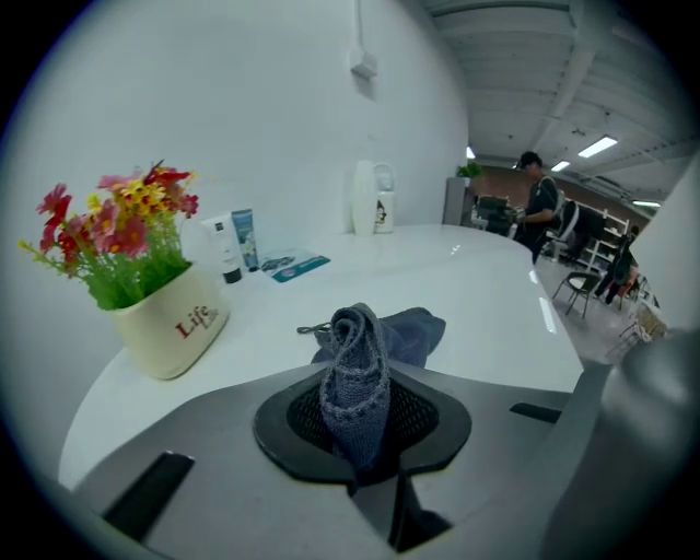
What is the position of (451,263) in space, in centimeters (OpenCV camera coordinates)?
(20.2, -3.5, 31.5)

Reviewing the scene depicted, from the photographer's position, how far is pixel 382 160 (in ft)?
1.721

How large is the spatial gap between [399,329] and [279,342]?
11.7 cm

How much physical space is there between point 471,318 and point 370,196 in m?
0.392

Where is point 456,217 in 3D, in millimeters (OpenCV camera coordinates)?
(827, -507, 1164)

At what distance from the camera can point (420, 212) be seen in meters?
0.879

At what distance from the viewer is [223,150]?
0.214 m

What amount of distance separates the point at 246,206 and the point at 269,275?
160 mm

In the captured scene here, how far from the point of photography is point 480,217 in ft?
9.301

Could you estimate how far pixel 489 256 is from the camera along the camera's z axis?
0.352m

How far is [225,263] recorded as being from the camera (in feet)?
0.779

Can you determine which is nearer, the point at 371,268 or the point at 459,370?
the point at 459,370

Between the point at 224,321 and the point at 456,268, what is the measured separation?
0.381 meters

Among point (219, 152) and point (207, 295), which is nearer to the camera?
point (207, 295)

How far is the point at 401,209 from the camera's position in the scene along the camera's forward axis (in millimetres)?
719

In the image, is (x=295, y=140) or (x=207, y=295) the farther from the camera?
(x=295, y=140)

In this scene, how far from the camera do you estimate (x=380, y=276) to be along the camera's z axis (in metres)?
0.270

